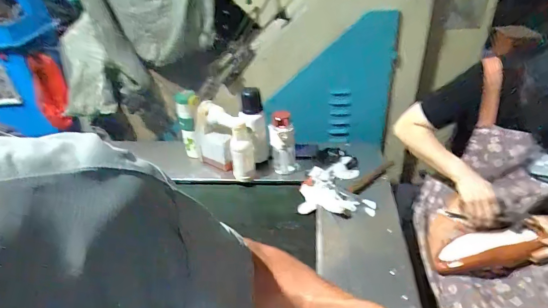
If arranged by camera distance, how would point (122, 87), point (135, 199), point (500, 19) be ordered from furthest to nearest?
point (122, 87) → point (500, 19) → point (135, 199)

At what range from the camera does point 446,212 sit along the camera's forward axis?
3.221 ft

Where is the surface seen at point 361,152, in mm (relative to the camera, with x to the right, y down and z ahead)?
(300, -6, 1213)

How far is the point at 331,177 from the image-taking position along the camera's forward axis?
3.477ft

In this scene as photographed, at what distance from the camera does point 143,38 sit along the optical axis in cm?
134.0

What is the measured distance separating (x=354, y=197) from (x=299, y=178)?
0.179 m

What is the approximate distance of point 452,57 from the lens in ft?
4.517

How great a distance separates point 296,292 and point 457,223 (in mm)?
727

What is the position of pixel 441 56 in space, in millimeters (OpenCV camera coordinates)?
(644, -375, 1364)

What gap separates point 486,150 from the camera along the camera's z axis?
944 millimetres

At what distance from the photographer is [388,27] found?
1.203 meters

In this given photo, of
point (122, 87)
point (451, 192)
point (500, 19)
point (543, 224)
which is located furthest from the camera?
point (122, 87)

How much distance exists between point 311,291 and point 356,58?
3.466 feet

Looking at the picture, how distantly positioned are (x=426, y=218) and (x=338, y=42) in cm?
60.3

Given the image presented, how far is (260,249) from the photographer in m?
0.431

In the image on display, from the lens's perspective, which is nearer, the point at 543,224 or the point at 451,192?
the point at 543,224

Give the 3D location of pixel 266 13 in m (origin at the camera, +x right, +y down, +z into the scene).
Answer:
(-0.028, -0.505, 1.277)

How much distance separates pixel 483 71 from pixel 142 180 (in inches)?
38.29

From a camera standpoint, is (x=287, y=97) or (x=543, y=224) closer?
(x=543, y=224)

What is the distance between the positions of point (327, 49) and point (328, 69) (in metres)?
0.085

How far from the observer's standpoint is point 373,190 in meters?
1.003

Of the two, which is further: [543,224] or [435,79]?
[435,79]

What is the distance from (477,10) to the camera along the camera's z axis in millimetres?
1216
